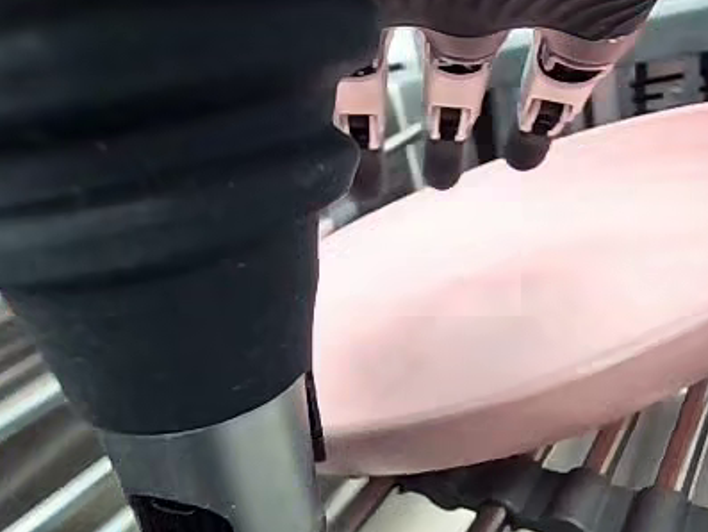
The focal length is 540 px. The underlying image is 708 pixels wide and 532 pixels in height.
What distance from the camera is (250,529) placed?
6.4 cm

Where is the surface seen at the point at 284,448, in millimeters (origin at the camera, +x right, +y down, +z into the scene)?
(-8, 22, 64)

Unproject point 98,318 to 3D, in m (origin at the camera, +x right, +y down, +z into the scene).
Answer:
(-0.024, 0.005, 0.052)

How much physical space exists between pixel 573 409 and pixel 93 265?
0.300 ft

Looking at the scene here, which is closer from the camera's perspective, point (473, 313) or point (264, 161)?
point (264, 161)

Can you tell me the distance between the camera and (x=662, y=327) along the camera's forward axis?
10.3 centimetres

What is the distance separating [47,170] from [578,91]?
0.397ft

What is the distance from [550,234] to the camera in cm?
24.5

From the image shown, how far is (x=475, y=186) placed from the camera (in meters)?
0.293

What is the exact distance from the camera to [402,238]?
0.283 m

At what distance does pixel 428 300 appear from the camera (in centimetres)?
24.0

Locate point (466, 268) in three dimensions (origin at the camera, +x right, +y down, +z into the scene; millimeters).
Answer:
(54, 1, 254)

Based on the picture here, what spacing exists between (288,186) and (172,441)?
0.100 ft

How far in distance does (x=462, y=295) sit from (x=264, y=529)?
0.182 meters

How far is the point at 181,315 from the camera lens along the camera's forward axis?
0.174ft

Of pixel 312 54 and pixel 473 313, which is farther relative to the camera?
pixel 473 313

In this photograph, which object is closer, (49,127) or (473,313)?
(49,127)

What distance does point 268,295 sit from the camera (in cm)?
5.6

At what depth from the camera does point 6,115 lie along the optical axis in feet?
0.143

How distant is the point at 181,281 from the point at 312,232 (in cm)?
1.4

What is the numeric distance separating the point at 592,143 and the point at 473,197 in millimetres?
64
